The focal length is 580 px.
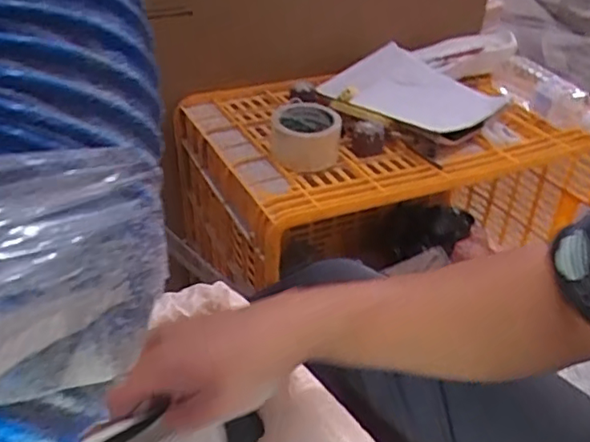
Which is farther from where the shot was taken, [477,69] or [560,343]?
[477,69]

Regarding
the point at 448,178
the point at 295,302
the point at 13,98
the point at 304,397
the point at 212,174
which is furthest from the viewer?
the point at 212,174

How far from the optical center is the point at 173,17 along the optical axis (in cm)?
95.2

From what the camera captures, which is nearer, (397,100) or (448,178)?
(448,178)

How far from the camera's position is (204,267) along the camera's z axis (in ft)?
2.99

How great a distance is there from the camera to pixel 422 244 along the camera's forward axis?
1222 millimetres

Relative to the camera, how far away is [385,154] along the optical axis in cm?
84.5

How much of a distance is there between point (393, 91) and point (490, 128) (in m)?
0.20

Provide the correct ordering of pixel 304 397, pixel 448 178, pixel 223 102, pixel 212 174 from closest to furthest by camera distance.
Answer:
pixel 304 397
pixel 448 178
pixel 212 174
pixel 223 102

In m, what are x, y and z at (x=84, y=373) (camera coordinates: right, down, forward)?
(-0.063, 0.046, 0.175)

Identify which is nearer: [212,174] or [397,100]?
[212,174]

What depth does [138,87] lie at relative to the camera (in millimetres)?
202

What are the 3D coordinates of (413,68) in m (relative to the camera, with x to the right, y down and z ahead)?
(0.214, -0.276, 1.054)

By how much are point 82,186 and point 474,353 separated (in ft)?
1.06

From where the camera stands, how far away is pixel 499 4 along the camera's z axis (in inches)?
71.08

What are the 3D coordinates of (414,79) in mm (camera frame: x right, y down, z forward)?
(215, -254, 1046)

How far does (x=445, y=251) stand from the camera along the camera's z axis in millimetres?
1239

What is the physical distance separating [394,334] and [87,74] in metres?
0.28

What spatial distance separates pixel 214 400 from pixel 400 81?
796 mm

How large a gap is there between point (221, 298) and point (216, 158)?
385mm

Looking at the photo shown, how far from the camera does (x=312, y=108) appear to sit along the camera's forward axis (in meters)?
0.84

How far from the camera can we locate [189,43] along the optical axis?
41.70 inches

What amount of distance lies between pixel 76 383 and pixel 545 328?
0.34 m
